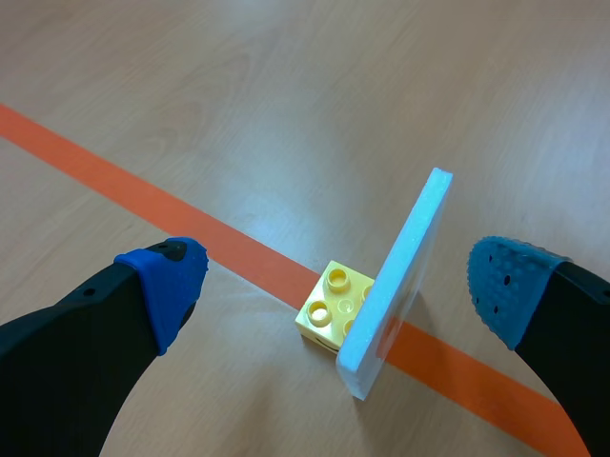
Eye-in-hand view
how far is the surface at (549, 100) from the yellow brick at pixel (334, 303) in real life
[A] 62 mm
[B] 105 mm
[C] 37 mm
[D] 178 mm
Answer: D
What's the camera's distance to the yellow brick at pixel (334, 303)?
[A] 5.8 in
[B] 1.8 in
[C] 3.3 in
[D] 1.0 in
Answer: A
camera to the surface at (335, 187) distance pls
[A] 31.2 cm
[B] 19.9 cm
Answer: B
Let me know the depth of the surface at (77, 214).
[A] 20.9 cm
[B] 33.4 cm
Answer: A
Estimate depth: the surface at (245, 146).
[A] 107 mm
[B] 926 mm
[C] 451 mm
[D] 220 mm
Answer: D
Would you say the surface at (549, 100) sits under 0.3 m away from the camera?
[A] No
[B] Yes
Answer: B
